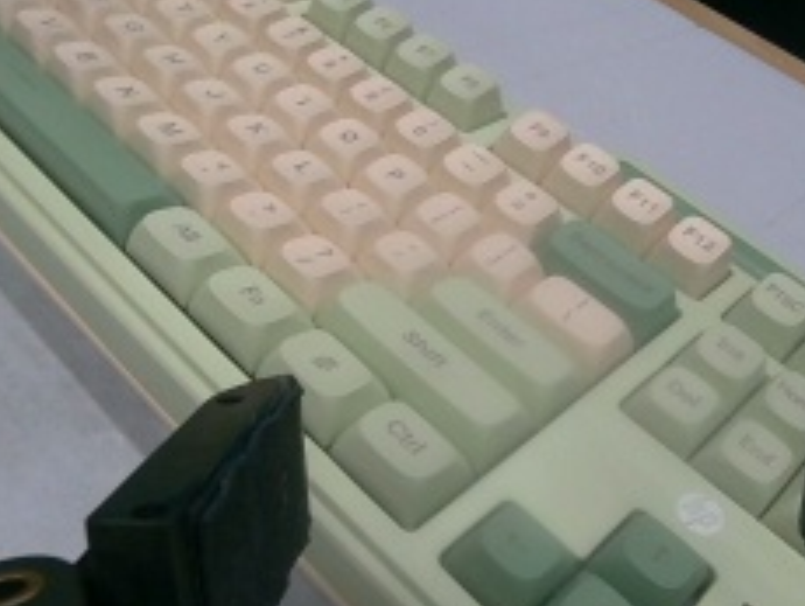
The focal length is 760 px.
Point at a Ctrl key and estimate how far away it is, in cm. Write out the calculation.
Position in the image: (397, 457)
Edge pixels: (362, 420), (446, 504)
Size in the image = √((446 − 362)² + (504 − 420)²) = 119 px
True size ≈ 2.3 cm
Depth = focal length × true size ÷ size in the image = 760 × 2.3 ÷ 119 = 14.7 cm
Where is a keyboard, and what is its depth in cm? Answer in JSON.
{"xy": [281, 197], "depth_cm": 18.8}
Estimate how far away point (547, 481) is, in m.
0.15
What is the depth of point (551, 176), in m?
0.21
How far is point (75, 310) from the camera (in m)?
0.17
